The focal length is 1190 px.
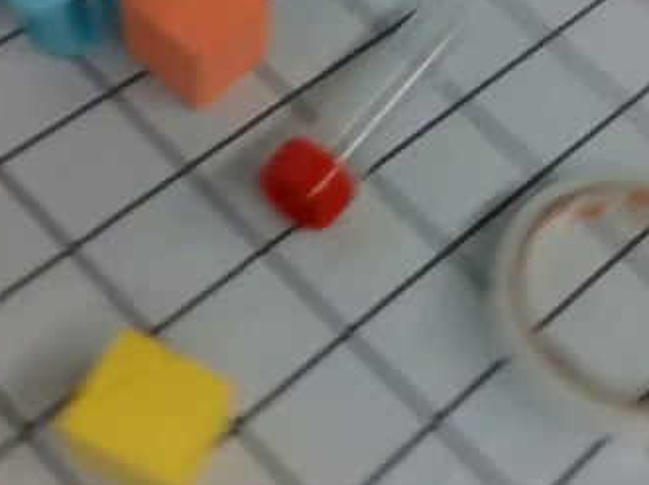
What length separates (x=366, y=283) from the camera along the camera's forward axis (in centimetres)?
40.8

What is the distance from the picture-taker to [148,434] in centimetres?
33.9

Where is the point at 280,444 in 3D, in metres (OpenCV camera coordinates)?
(-0.014, 0.064, 0.378)

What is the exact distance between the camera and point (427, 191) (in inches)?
16.90

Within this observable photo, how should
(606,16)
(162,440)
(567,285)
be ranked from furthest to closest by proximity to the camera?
(606,16), (567,285), (162,440)

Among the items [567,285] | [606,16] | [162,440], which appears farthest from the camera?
[606,16]

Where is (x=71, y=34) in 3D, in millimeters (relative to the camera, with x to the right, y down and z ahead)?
(-90, -75, 437)

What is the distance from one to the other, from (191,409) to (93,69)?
0.16 metres

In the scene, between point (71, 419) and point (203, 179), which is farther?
point (203, 179)

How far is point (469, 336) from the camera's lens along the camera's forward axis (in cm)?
40.1

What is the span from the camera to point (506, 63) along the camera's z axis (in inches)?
18.22

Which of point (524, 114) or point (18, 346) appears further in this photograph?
point (524, 114)

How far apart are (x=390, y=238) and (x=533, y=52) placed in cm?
10.7

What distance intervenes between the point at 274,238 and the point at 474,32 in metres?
0.12

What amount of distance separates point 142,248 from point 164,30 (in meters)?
0.08

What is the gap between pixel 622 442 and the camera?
386 millimetres

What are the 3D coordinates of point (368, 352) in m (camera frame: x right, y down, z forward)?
(0.015, 0.037, 0.395)

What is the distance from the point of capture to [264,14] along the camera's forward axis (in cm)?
42.7

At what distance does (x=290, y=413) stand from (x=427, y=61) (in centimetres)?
15.5

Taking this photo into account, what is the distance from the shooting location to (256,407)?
383 mm

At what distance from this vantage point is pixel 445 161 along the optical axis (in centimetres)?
43.6

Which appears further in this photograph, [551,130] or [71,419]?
[551,130]

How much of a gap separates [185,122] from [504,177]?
4.63 inches
